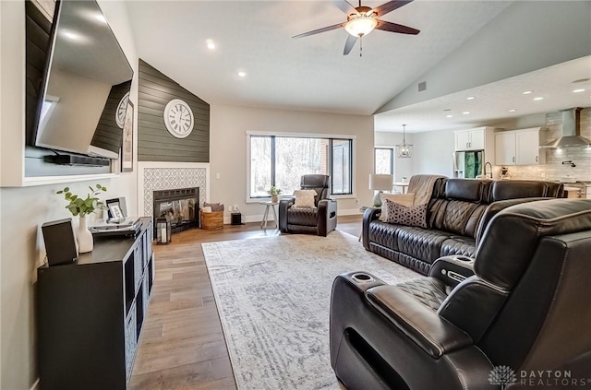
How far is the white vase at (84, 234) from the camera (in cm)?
180.1
